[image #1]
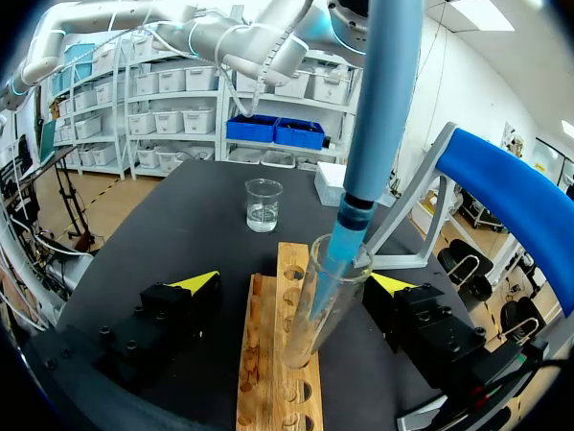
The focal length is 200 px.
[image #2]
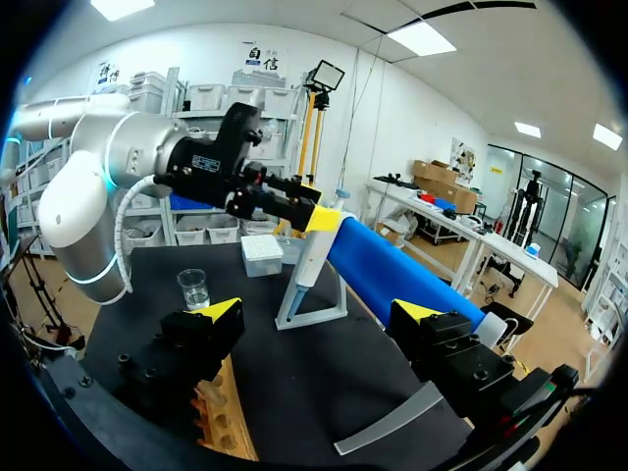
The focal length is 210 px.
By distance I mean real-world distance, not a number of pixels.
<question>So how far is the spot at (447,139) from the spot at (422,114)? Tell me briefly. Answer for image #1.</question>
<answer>About 256.7 cm, straight-line.</answer>
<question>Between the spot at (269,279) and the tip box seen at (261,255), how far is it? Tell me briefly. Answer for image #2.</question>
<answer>That's roughly 7.0 cm.</answer>
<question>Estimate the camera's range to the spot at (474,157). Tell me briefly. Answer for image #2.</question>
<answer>Approximately 363.7 cm.</answer>
